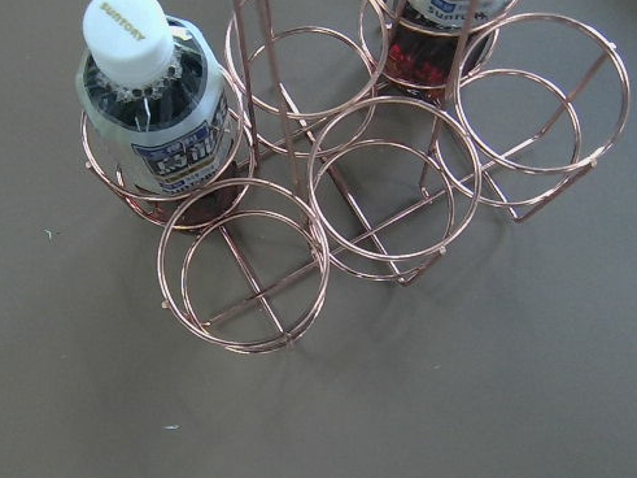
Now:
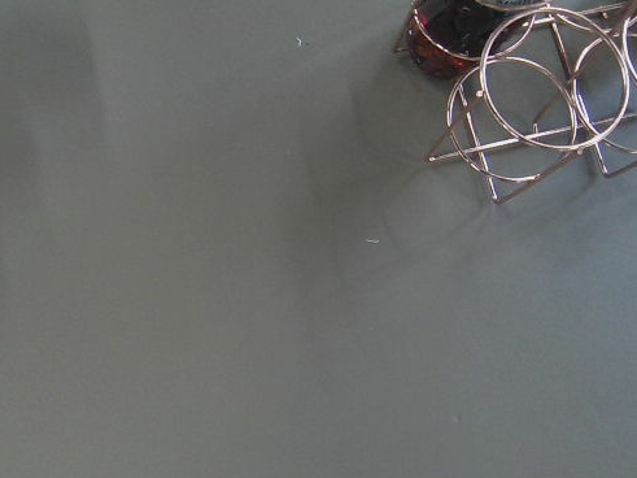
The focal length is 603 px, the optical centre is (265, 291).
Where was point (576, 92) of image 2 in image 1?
[351, 200]
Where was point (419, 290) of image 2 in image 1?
[234, 466]
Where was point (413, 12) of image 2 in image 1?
[129, 191]
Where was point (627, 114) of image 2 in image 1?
[411, 208]
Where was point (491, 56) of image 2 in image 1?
[218, 219]
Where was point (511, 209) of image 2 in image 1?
[311, 349]
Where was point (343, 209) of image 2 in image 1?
[134, 401]
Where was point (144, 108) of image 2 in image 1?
out of view
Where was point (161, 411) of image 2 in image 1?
out of view
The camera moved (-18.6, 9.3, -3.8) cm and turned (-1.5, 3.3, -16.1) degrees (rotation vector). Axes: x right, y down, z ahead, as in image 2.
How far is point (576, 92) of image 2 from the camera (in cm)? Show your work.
Match in image 1: (351, 200)
Lens distortion: small
Corrected for the turn = (351, 200) rotated by (1.5, -3.3, 16.1) degrees = (340, 207)
Disparity in x = 340 − 576 = -236 px
Pixels from centre = 340 − 265 = 75 px
Depth = (focal length × move right − pixels from centre × move ahead) / disparity = (603 × (-18.6) − 75 × (-3.8)) / (-236) = (-11215.8 − (-285)) / (-236) = -10930.8 / (-236) = 46.3 cm
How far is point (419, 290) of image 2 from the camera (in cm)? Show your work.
Match in image 1: (234, 466)
Lens distortion: small
Corrected for the turn = (234, 466) rotated by (1.5, -3.3, 16.1) degrees = (155, 430)
Disparity in x = 155 − 419 = -264 px
Pixels from centre = 155 − 265 = -110 px
Depth = (focal length × move right − pixels from centre × move ahead) / disparity = (603 × (-18.6) − (-110) × (-3.8)) / (-264) = (-11215.8 − 418) / (-264) = -11633.8 / (-264) = 44.1 cm
